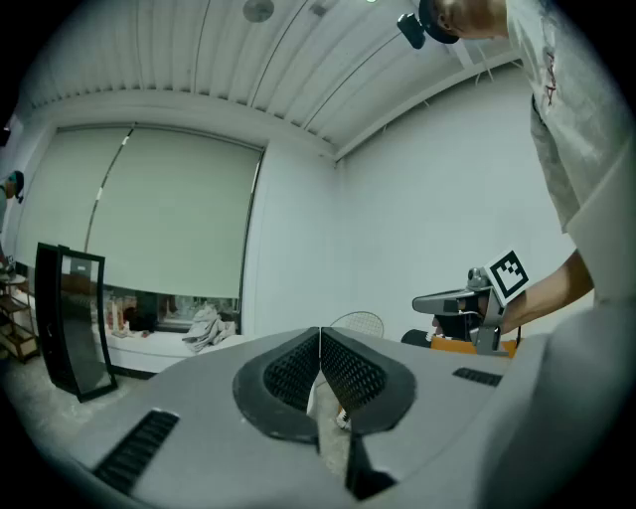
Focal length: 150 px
Subtracting the depth of the point at (434, 274) from that of the point at (299, 149) gives 0.71 m.
In this image, the depth of the point at (215, 198) is roughly 1.30 m.
The point at (394, 311) lies at roughly 1.22 m from the camera.
The scene depth at the point at (364, 137) is 1.57 m.
When the point at (262, 180) and the point at (329, 270) are compared by distance to the camera, the closer is the point at (262, 180).
Measured in 3D, the distance from the point at (394, 311) to the point at (262, 180) is 1.82 m.
